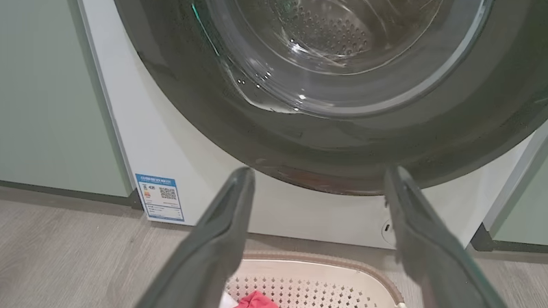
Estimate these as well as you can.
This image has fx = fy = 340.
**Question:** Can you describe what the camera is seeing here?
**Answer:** A white front-loading washing machine with a large dark-rimmed round door stands between pale green panels. Below it is a light-coloured basket with small holes, holding something red and something white. Two grey gripper fingers reach in from the bottom of the view.

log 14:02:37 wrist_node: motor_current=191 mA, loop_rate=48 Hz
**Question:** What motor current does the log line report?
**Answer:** 191 mA

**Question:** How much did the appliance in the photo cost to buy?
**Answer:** The photo can't tell me that.

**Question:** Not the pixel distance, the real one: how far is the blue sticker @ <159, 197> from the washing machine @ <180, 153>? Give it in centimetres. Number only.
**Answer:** 12.4

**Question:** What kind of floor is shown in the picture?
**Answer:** The floor is a greyish wood-look surface.

